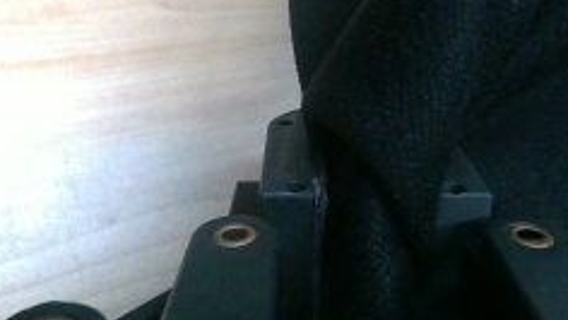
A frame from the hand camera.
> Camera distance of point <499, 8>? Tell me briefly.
3.1 in or so.
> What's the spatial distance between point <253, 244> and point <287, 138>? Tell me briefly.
Roughly 1.2 in in a straight line.
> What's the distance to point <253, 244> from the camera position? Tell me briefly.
That's 2.9 in.
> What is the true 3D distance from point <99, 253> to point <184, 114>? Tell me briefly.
Straight line: 2.6 in.
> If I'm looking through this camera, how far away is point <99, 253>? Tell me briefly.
Looks like 7.7 in.
